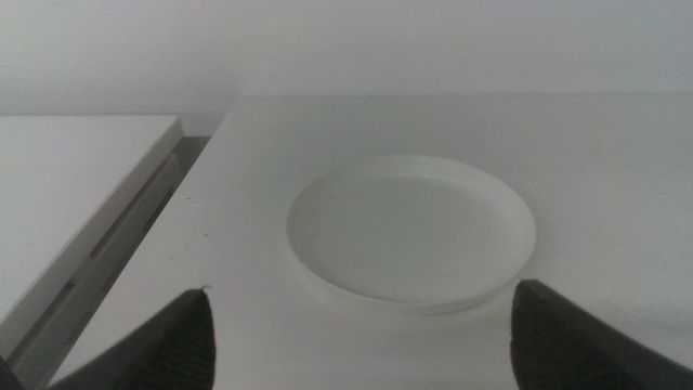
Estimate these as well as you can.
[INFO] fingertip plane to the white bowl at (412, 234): 10 in
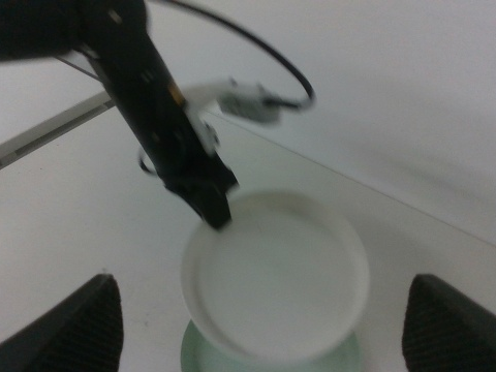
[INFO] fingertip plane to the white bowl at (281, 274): 12 in
